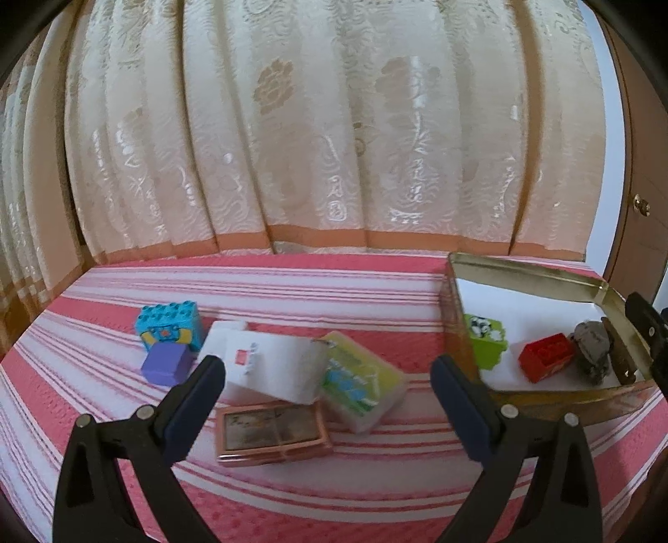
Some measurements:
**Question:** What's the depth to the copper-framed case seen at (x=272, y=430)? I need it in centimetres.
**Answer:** 13.9 cm

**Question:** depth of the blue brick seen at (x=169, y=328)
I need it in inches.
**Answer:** 7.9 in

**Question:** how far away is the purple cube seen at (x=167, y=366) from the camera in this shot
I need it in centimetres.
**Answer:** 17.8 cm

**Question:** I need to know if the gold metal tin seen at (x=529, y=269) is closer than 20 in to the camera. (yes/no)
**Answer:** yes

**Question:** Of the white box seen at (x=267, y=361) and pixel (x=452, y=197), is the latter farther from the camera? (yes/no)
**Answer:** yes

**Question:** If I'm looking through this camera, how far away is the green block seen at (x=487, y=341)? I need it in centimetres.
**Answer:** 16.7 cm

